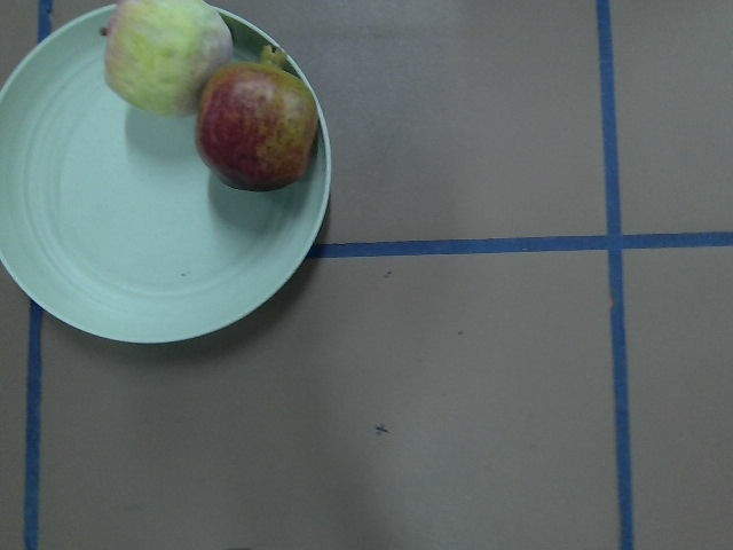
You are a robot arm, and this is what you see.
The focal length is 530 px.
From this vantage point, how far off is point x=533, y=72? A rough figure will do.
It's about 38 centimeters away.
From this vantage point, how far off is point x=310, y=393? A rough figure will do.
It's about 37 centimeters away.
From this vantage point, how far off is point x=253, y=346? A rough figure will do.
It's about 37 centimeters away.
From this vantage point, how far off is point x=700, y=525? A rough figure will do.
It's about 36 centimeters away.
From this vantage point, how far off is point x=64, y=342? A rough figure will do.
It's about 37 centimeters away.
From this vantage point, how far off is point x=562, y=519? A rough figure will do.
It's about 36 centimeters away.
